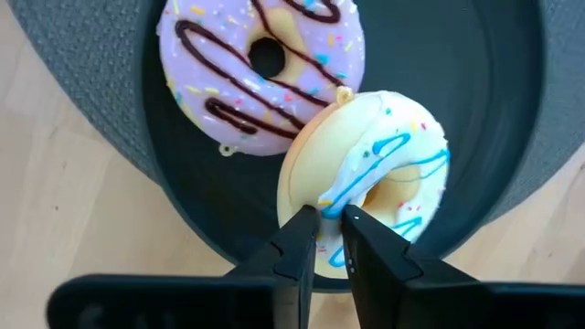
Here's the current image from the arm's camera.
The tiny purple donut near (250, 110), relative to the gripper: left side or right side? Confirmed: left.
How should the TCP move, along its own three axes, to reach the dark plate near (453, 50)? A rough figure will do. Travel 81 millimetres to the right, 61 millimetres up and 86 millimetres forward.
Would the jaws have to travel up or down in the wrist-cam image to be aimed directly at the tiny purple donut near (250, 110)? Up from the camera's view.
Robot, how far forward along the gripper's pointing direction is the tiny purple donut near (250, 110) from your fingertips? A rough figure will do. 21 millimetres more.
